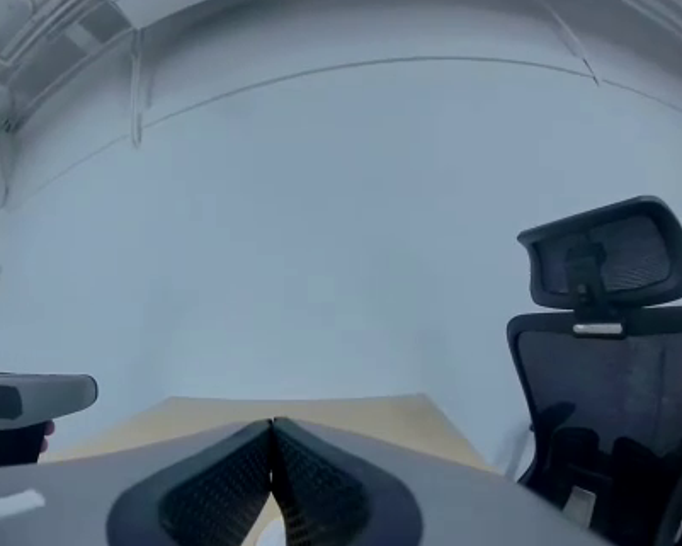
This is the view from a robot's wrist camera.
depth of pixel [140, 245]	38 in
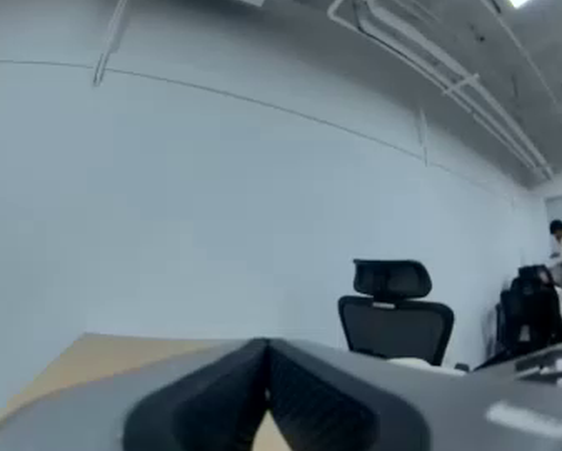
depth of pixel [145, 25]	51 in
